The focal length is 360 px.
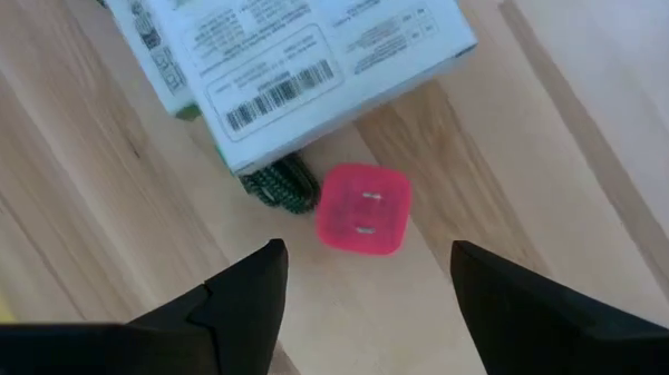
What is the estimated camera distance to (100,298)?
17.2 centimetres

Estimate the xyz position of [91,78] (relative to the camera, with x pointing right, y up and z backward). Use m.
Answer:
(-0.115, 0.052, -0.172)

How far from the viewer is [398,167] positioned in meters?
0.175

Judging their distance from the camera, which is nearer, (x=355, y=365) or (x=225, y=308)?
(x=225, y=308)

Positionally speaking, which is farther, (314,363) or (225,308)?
(314,363)

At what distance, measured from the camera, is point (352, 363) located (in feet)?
0.572

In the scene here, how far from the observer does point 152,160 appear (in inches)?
6.79

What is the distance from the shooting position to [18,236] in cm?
17.1

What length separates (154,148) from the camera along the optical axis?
17.3 centimetres

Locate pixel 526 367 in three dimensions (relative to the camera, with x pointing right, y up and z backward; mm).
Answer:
(38, -36, -69)

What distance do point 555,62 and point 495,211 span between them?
80 millimetres

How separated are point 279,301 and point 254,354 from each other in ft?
0.062

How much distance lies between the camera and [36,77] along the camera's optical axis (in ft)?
0.563

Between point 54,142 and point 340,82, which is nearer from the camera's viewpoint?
point 340,82

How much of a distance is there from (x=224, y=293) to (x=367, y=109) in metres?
0.072

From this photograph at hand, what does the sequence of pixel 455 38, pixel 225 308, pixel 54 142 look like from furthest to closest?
pixel 54 142 > pixel 455 38 > pixel 225 308

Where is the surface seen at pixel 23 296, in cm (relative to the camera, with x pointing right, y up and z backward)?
(-14.8, -5.2, -17.1)

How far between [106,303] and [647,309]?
268mm

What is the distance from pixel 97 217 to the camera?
0.172 m

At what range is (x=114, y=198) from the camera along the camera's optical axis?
0.565 ft

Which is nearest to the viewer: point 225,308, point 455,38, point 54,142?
point 225,308

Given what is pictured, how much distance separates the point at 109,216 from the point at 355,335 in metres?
0.131

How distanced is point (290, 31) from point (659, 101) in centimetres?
19.0
